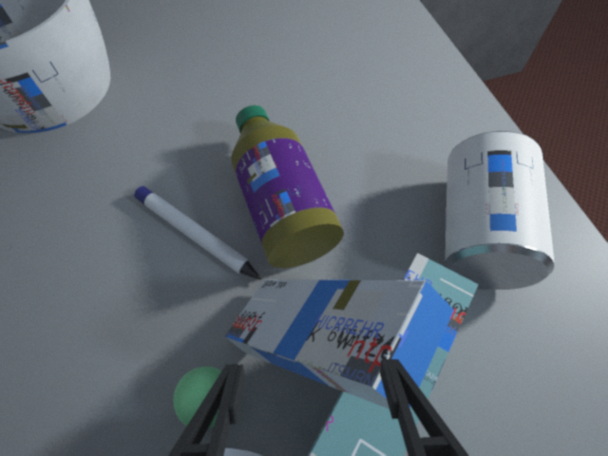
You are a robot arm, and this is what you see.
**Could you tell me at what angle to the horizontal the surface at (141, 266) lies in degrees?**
Approx. 0 degrees.

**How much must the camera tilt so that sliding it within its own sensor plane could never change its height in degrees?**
Approx. 29 degrees.

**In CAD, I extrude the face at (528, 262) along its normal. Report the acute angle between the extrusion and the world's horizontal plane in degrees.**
Approx. 0 degrees.

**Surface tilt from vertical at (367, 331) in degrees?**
Approx. 37 degrees.

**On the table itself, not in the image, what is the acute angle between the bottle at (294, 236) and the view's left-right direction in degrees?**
Approx. 69 degrees.

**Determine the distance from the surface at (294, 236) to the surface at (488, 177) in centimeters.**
Approx. 15.2 centimetres.

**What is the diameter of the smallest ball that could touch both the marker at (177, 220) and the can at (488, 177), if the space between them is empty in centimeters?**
Approx. 14.5 centimetres.

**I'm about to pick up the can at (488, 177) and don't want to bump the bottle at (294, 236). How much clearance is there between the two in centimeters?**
Approx. 8.0 centimetres.

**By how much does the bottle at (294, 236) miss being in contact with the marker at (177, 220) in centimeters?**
Approx. 1.5 centimetres.

